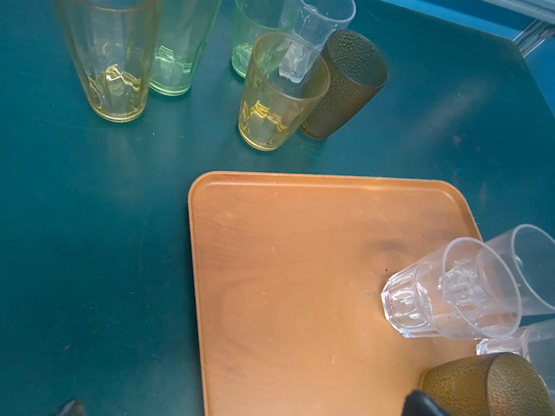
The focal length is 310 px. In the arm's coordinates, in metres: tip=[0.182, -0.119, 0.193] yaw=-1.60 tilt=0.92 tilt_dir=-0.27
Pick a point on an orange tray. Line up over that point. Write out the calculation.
Orange tray: at (312, 372)
Spot straight below the gripper: (172, 392)
Offset right in the picture ≈ 0.127 m
Offset up in the picture ≈ 0.013 m
Picture right, in the arm's axes = (cos(yaw), sin(yaw)) = (cos(-1.60), sin(-1.60)) = (-0.029, -1.000)
Picture up, in the arm's axes = (-sin(yaw), cos(yaw)) = (1.000, -0.029)
Move = offset right × picture right + offset up × picture up = 0.127 × (-0.029, -1.000) + 0.013 × (1.000, -0.029) = (0.009, -0.127) m
Target = tip + move = (0.182, -0.119) + (0.009, -0.127) = (0.191, -0.246) m
Distance to move = √(0.009² + (-0.127)²) = 0.127 m
Lined up before moving (within 0.02 m)? 0.127 ≥ 0.02, so no
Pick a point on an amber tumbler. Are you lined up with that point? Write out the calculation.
Amber tumbler: at (489, 390)
Spot straight below the gripper: (172, 392)
Offset right in the picture ≈ 0.240 m
Offset up in the picture ≈ -0.001 m
Picture right, in the arm's axes = (cos(yaw), sin(yaw)) = (cos(-1.60), sin(-1.60)) = (-0.029, -1.000)
Picture up, in the arm's axes = (-sin(yaw), cos(yaw)) = (1.000, -0.029)
Move = offset right × picture right + offset up × picture up = 0.240 × (-0.029, -1.000) + (-0.001) × (1.000, -0.029) = (-0.008, -0.240) m
Target = tip + move = (0.182, -0.119) + (-0.008, -0.240) = (0.174, -0.359) m
Distance to move = √((-0.008)² + (-0.240)²) = 0.240 m
Lined up (within 0.02 m)? 0.240 ≥ 0.02, so no
